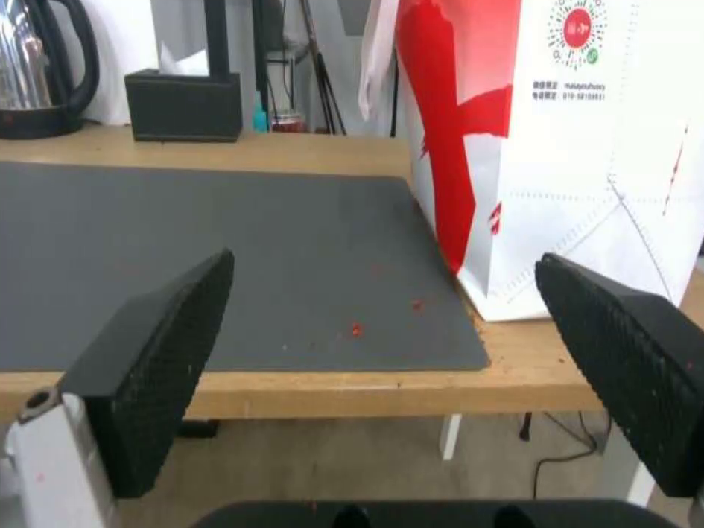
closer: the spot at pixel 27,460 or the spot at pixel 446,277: the spot at pixel 27,460
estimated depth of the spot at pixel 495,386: 25.9 cm
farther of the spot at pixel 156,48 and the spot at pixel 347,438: the spot at pixel 347,438
